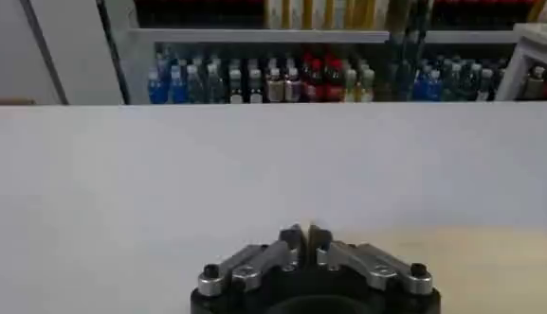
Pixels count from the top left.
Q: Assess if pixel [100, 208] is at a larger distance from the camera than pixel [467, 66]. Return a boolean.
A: False
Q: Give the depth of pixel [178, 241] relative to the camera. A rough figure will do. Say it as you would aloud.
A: Two hundred twenty-five millimetres
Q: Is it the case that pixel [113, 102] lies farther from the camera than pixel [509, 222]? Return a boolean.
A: True
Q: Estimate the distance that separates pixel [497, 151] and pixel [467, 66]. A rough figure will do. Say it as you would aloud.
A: One thousand seventy-two millimetres
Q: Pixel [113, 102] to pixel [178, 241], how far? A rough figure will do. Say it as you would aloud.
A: One thousand eight hundred sixty-nine millimetres
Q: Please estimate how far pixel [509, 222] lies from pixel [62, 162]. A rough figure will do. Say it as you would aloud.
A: Three hundred ninety-nine millimetres
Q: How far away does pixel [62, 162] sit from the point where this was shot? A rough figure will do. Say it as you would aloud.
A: Three hundred four millimetres
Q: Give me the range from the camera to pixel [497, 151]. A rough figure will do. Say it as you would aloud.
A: Three hundred twenty-seven millimetres
